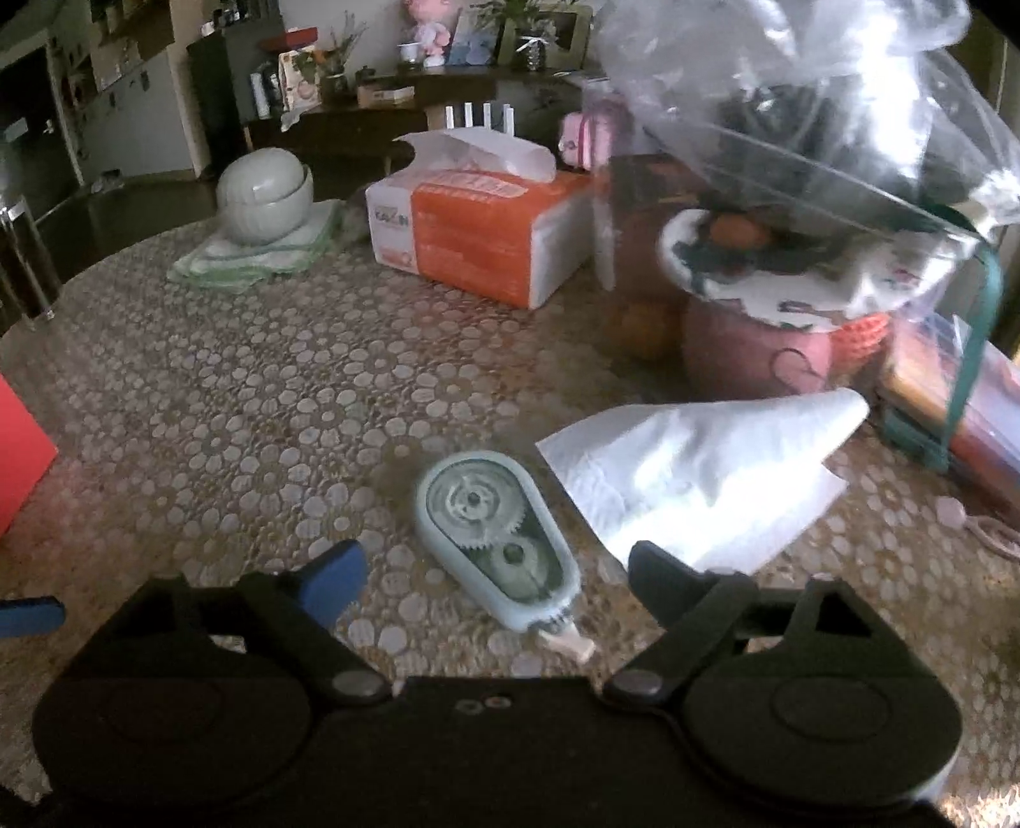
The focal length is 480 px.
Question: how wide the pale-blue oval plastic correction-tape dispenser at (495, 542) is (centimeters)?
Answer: ~4.2 cm

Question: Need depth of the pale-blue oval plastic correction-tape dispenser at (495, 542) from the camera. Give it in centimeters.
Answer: ~17.2 cm

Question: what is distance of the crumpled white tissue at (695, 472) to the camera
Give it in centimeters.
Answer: ~17.7 cm

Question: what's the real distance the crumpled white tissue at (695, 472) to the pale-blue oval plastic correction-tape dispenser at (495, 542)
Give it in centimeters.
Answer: ~8.3 cm

